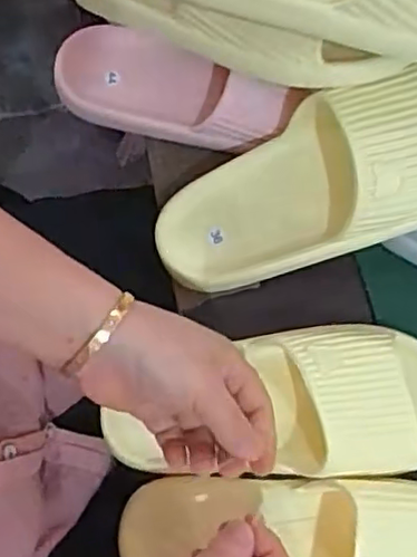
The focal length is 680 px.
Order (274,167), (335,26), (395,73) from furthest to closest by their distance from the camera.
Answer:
(274,167)
(395,73)
(335,26)

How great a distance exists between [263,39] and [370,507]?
0.959 ft

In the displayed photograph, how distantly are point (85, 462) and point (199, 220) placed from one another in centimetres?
19.0

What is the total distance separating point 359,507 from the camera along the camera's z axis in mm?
412

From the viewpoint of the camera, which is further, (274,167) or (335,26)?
(274,167)

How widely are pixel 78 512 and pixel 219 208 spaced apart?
0.232m

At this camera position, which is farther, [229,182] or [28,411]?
[229,182]

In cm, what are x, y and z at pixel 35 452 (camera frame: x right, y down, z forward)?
(-10.9, 10.9, 42.4)

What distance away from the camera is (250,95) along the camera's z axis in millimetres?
488

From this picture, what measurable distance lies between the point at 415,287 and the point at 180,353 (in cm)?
22.7

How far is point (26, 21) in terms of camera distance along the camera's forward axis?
1.089 m

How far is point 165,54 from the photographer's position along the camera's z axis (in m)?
0.524

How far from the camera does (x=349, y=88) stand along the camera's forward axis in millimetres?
436

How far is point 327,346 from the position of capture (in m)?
0.456

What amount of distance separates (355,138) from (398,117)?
0.031 meters

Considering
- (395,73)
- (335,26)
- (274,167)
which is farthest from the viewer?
(274,167)

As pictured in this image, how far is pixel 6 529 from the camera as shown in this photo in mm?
393

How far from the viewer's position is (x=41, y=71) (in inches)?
42.07

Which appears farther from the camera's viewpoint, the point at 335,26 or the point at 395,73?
the point at 395,73

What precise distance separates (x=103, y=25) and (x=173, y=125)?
4.06 inches

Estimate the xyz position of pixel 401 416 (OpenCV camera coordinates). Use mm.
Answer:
(124, 89, 454)

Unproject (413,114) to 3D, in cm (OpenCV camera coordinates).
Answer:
(12.8, -10.4, 43.9)

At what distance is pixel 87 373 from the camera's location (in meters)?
0.361
